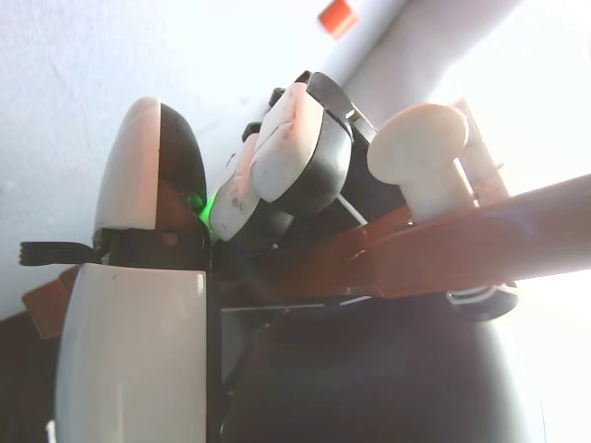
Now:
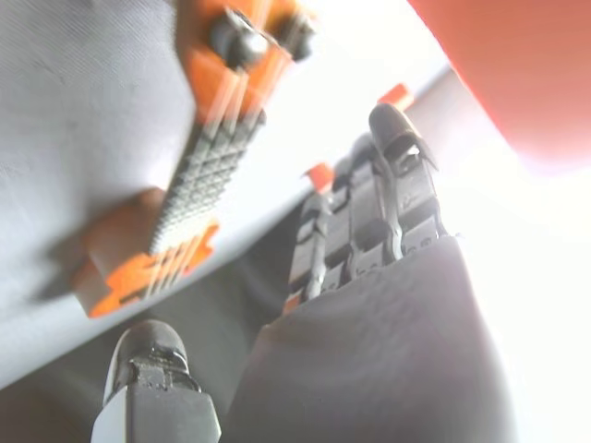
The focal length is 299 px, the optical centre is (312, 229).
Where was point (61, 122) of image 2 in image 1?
out of view
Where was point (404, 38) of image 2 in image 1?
out of view
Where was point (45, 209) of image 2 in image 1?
out of view
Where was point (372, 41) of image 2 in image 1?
out of view
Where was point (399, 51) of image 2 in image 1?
out of view
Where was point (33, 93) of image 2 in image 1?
out of view
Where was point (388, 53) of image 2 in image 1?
out of view
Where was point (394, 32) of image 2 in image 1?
out of view
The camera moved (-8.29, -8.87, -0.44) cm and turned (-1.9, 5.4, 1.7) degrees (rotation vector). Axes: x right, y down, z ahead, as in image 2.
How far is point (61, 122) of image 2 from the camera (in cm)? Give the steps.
Same point in image 1: out of view, so can't triangulate
Estimated depth ≈ 9.5 cm
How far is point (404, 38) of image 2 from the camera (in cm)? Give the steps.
Same point in image 1: out of view, so can't triangulate
Estimated depth ≈ 19.4 cm
